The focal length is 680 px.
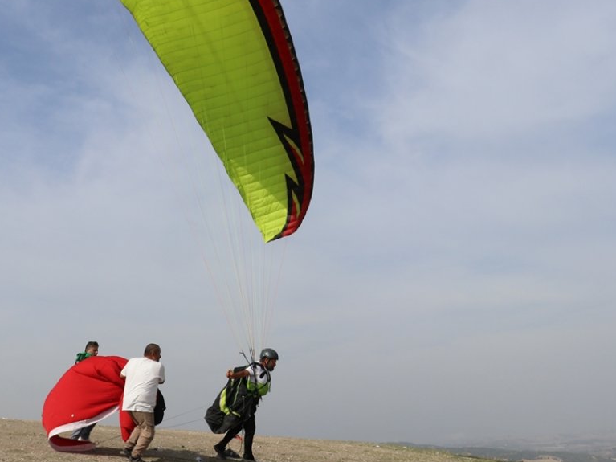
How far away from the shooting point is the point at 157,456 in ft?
32.7

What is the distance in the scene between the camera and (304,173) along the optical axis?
39.3 feet

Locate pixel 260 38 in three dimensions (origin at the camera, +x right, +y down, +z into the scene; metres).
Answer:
(-0.80, -3.21, 11.33)

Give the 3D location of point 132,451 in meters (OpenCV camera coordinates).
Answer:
(-2.39, 3.00, 9.08)

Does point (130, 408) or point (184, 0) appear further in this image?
point (184, 0)

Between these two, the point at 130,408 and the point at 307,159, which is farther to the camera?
the point at 307,159

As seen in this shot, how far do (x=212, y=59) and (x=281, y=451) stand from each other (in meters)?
7.18

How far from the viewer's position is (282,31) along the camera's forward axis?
11109mm

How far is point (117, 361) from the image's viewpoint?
993 centimetres

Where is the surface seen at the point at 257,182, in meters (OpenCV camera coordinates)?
(-0.94, -0.89, 12.50)

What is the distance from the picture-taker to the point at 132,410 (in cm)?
914

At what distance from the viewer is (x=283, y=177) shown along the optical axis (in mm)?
12150

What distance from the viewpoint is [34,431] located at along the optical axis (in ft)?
41.0

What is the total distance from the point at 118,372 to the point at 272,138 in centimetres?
479

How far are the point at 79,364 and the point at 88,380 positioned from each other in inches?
17.1

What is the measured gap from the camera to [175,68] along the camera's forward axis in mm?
12368

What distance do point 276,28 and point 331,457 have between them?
24.4ft

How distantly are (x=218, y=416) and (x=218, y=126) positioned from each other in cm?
521

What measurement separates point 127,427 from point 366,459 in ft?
15.6

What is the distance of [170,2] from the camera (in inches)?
459
